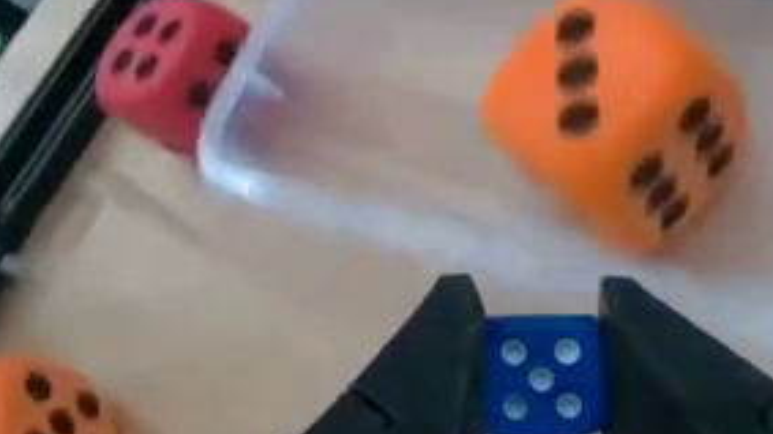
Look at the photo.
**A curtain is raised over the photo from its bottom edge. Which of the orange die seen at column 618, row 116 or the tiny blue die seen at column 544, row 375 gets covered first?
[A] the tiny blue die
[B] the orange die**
A

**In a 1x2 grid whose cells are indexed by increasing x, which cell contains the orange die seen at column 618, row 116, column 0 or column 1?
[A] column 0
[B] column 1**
B

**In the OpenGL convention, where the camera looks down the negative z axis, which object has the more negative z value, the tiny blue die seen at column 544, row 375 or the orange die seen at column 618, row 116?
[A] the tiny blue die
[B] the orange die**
B

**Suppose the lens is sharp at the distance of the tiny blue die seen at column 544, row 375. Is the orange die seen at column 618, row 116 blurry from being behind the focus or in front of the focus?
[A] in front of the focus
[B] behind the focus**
B

